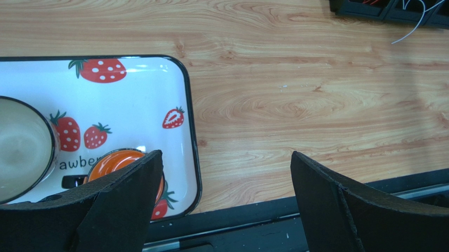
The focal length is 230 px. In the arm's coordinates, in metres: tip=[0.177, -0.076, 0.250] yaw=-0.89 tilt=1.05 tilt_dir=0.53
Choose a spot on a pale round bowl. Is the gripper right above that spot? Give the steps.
Pale round bowl: pixel (21, 147)
Where the gripper would land: (191, 160)
Error right in the picture ~ -0.237 m
Error up in the picture ~ 0.014 m
Picture right, in the arm's axes = (cos(yaw), sin(yaw)) = (cos(-0.89), sin(-0.89)) = (0.629, -0.777)
Picture up, in the arm's axes = (-sin(yaw), cos(yaw)) = (0.777, 0.629)
Move = error right * picture right + error up * picture up = -0.237 * (0.629, -0.777) + 0.014 * (0.777, 0.629) = (-0.138, 0.193) m
Target = tip + move = (0.177, -0.076) + (-0.138, 0.193) = (0.039, 0.117) m
Length of the move = sqrt((-0.138)**2 + 0.193**2) = 0.237 m
Lined up (within 0.02 m)? 0.237 >= 0.02, so no
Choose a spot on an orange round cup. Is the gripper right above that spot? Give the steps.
Orange round cup: pixel (113, 163)
Where the gripper would land: (191, 160)
Error right in the picture ~ -0.100 m
Error up in the picture ~ -0.005 m
Picture right, in the arm's axes = (cos(yaw), sin(yaw)) = (cos(-0.89), sin(-0.89)) = (0.629, -0.777)
Picture up, in the arm's axes = (-sin(yaw), cos(yaw)) = (0.777, 0.629)
Move = error right * picture right + error up * picture up = -0.100 * (0.629, -0.777) + (-0.005) * (0.777, 0.629) = (-0.067, 0.075) m
Target = tip + move = (0.177, -0.076) + (-0.067, 0.075) = (0.110, -0.001) m
Length of the move = sqrt((-0.067)**2 + 0.075**2) = 0.101 m
Lined up (within 0.02 m)? 0.101 >= 0.02, so no
